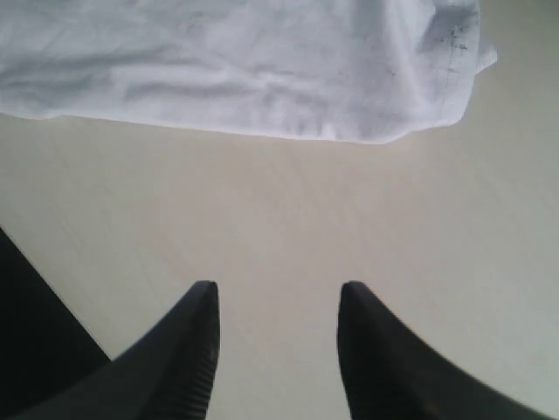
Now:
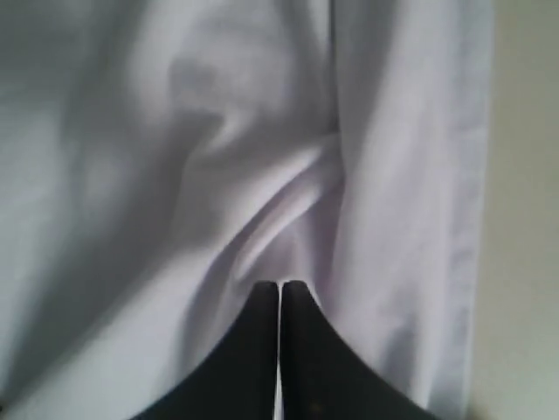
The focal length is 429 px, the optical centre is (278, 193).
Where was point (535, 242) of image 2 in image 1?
[322, 187]
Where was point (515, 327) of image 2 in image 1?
[311, 230]
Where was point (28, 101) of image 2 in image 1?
[74, 92]
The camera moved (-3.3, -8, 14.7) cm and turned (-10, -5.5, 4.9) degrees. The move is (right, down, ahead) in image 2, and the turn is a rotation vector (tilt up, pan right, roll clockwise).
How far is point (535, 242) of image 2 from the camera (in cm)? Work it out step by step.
In image 1: (322, 187)
Lens distortion: small
With the camera's turn undone = (322, 187) rotated by (10, 5.5, -4.9) degrees = (361, 105)
Parallax in x = 361 - 535 = -174 px
Pixels from centre = 361 - 278 = 83 px
Depth = (focal length * move right - pixels from centre * move ahead) / parallax = (429 * (-3.3) - 83 * 14.7) / (-174) = (-1415.7 - 1220.1) / (-174) = -2635.8 / (-174) = 15.1 cm
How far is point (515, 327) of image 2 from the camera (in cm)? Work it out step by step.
In image 1: (311, 230)
Lens distortion: small
With the camera's turn undone = (311, 230) rotated by (10, 5.5, -4.9) degrees = (353, 150)
Parallax in y = 150 - 327 = -177 px
Pixels from centre = 150 - 193 = -43 px
Depth = (focal length * move down - pixels from centre * move ahead) / parallax = (429 * (-8) - (-43) * 14.7) / (-177) = (-3432 - (-632.1)) / (-177) = -2799.9 / (-177) = 15.8 cm
